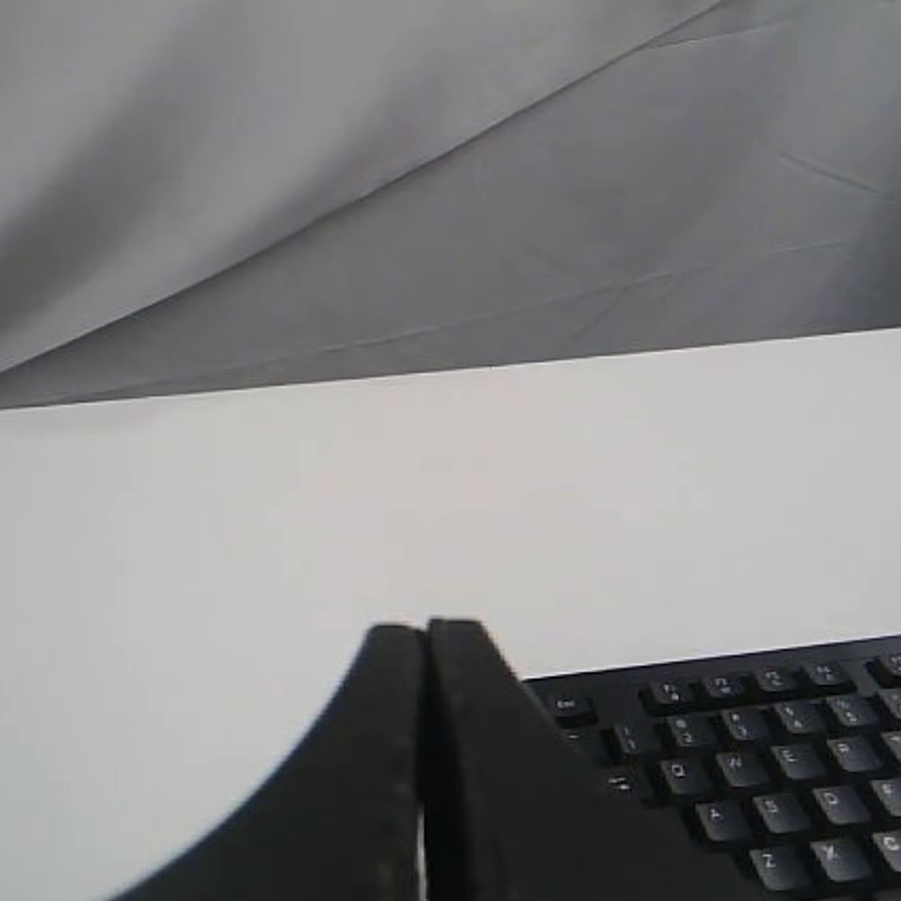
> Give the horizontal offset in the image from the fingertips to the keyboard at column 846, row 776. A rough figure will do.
right: 13 cm
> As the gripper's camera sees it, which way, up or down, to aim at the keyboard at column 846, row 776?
down
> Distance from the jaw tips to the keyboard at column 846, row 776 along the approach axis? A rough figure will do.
about 18 cm
